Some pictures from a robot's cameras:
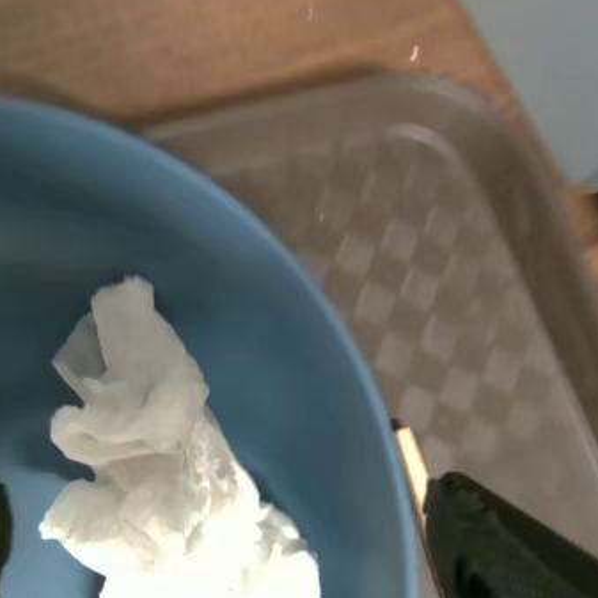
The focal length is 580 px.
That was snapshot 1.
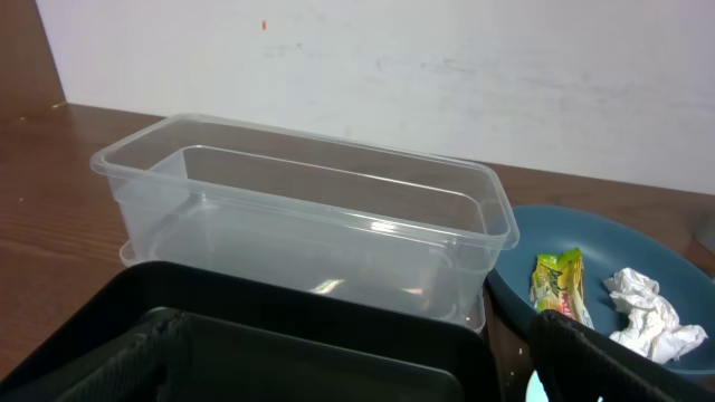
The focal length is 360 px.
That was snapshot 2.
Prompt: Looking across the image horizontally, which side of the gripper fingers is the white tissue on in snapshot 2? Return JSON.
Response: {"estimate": "right"}

